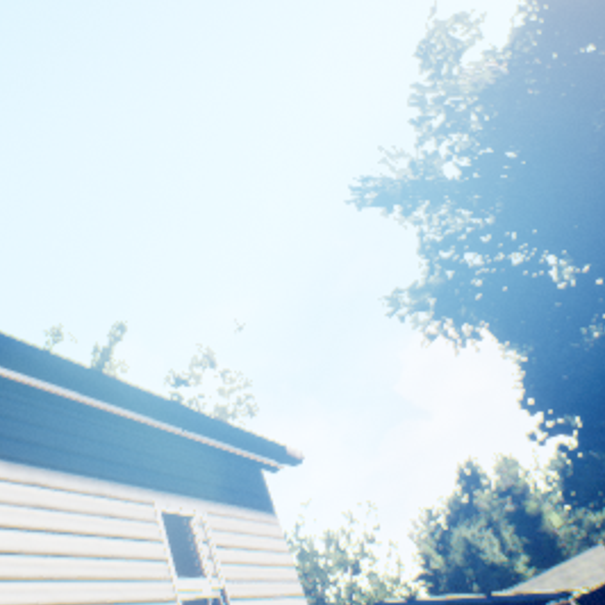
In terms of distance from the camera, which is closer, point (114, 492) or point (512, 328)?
point (114, 492)

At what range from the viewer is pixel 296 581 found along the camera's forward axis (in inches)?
379

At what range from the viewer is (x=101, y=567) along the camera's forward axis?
6.09m

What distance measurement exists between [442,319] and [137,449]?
29548 millimetres

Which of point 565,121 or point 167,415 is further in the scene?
point 565,121

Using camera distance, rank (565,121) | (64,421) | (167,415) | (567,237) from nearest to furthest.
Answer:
(64,421), (167,415), (565,121), (567,237)

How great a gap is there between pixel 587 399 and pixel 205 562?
2859 centimetres

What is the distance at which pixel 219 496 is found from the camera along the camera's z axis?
8.67m

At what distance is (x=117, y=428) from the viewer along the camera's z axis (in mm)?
7248

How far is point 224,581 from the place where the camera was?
7837mm

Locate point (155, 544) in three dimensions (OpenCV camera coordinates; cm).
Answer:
(-131, 205, 698)

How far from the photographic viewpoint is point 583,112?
3194cm

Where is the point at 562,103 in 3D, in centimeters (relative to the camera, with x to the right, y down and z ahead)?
(1137, -888, 3089)

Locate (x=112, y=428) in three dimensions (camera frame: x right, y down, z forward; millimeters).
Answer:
(-1795, 1102, 7169)

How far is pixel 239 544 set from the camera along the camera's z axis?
8.60 m

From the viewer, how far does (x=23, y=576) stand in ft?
17.2

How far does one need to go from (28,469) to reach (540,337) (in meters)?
32.1

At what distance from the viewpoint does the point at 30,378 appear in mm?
5986

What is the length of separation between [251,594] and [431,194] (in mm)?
28334

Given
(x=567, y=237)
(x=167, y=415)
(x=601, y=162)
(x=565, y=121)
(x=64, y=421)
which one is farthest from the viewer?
(x=567, y=237)

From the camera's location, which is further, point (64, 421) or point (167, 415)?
point (167, 415)

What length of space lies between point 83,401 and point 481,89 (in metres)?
32.9

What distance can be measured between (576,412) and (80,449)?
95.6ft
